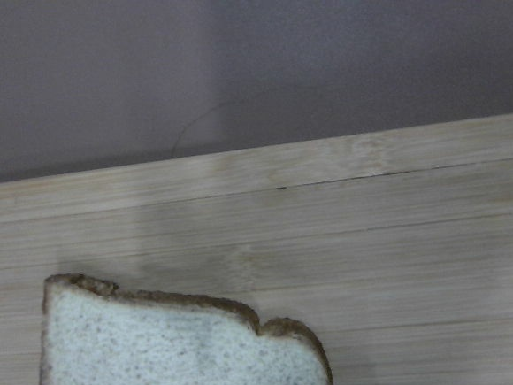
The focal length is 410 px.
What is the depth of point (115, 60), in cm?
20.3
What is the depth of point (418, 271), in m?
0.178
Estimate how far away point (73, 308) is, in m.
0.186
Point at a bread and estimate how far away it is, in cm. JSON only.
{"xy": [144, 358], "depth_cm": 18.5}
